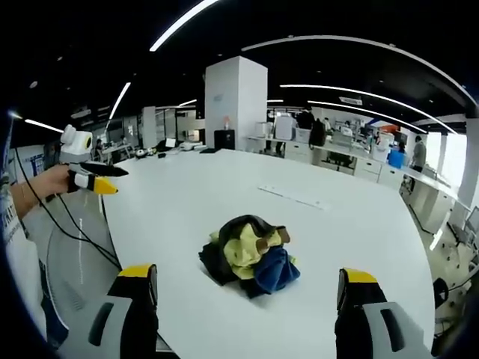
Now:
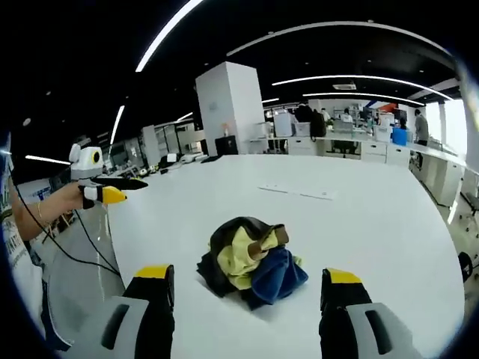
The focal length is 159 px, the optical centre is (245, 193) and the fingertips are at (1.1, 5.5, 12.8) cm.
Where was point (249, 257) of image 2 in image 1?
[257, 251]
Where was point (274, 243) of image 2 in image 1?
[277, 242]
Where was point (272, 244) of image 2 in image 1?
[276, 243]
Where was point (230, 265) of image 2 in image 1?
[237, 256]
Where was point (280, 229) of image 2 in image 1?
[282, 230]
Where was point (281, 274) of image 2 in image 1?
[279, 269]
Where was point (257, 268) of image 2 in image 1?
[259, 261]
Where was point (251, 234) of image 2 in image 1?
[257, 231]
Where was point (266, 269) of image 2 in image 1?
[267, 263]
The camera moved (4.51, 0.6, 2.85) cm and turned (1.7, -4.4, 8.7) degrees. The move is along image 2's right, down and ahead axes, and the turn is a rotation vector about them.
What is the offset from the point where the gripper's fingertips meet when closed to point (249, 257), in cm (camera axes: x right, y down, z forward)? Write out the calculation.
Match in image 1: (257, 251)
Lens distortion: small
Without the rotation = (257, 251) rotated by (-1.7, 4.4, -8.7) degrees = (279, 254)
Shift in x = 279 - 249 = 30 px
Pixels from centre = 279 - 245 = 34 px
Depth = (focal length * move right - pixels from centre * move ahead) / shift = (159 * 4.51 - 34 * 2.85) / 30 = (717.09 - 96.9) / 30 = 620.19 / 30 = 20.7 cm
Right of the camera: about 0.6 cm
Down from the camera: about 8.9 cm
Offset = (right, down, depth) - fingertips = (0.6, 8.9, 20.7) - (1.1, 5.5, 12.8) = (-0.5, 3.4, 7.9) cm
Between the fingers? no
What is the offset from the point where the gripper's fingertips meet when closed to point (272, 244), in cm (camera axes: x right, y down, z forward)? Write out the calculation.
Match in image 1: (276, 243)
Lens distortion: small
Without the rotation = (276, 243) rotated by (-1.7, 4.4, -8.7) degrees = (297, 243)
Shift in x = 297 - 272 = 25 px
Pixels from centre = 297 - 245 = 52 px
Depth = (focal length * move right - pixels from centre * move ahead) / shift = (159 * 4.51 - 52 * 2.85) / 25 = (717.09 - 148.2) / 25 = 568.89 / 25 = 22.8 cm
Right of the camera: about 4.2 cm
Down from the camera: about 7.7 cm
Offset = (right, down, depth) - fingertips = (4.2, 7.7, 22.8) - (1.1, 5.5, 12.8) = (3.1, 2.2, 10.0) cm
Between the fingers? no
